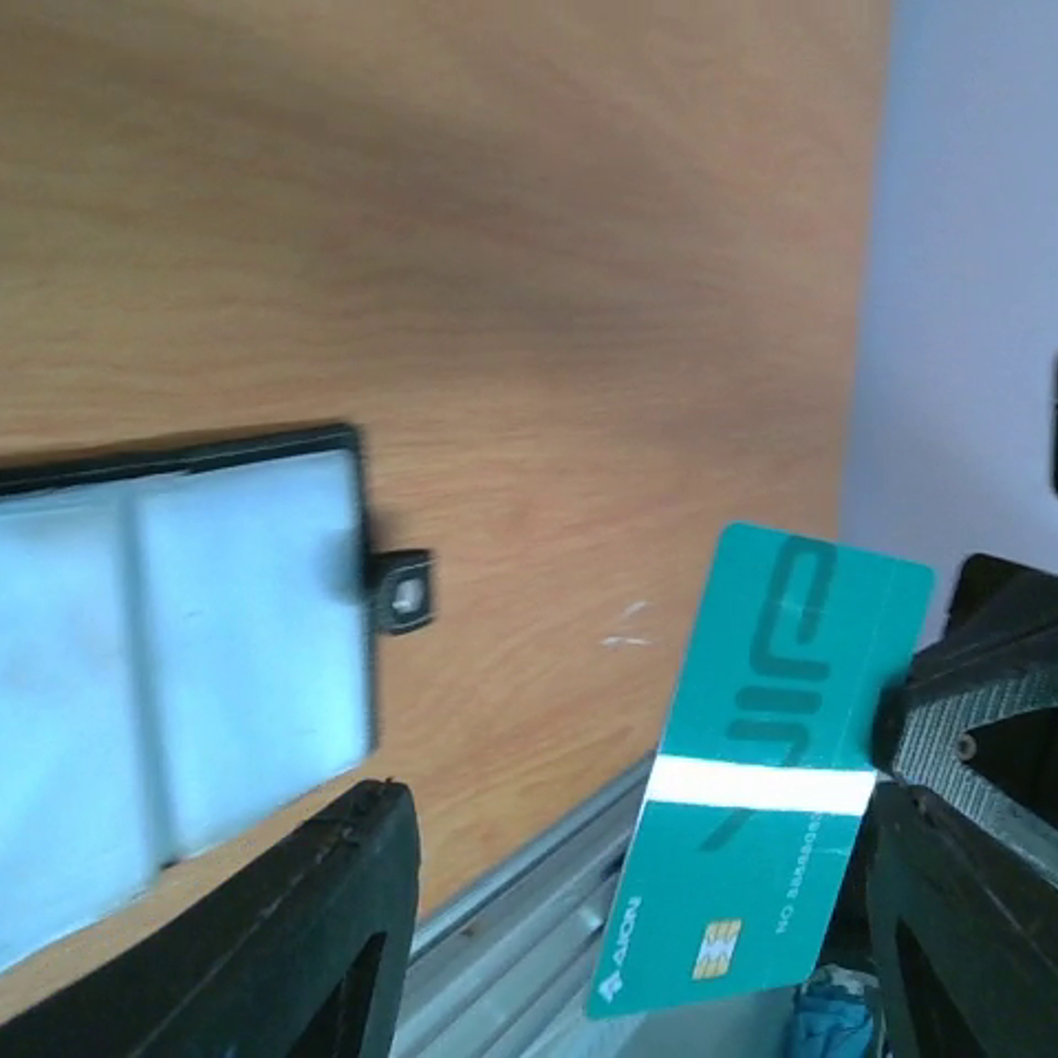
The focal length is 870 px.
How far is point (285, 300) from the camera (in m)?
0.223
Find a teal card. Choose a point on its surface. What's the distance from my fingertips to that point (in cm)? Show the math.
Where the fingertips would meet: pixel (642, 828), depth ≈ 9.5 cm
Teal card: pixel (807, 622), depth ≈ 14.5 cm
Forward = object depth − fingertip depth = 14.5 − 9.5 = 5.0 cm
Right of the fingertips ≈ 2.8 cm
Down from the fingertips ≈ -1.7 cm
Straight-line distance = √(forward² + right² + down²) = √(5.0² + 2.8² + (-1.7)²) = 6.0 cm
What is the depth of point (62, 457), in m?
0.180
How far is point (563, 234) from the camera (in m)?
0.328
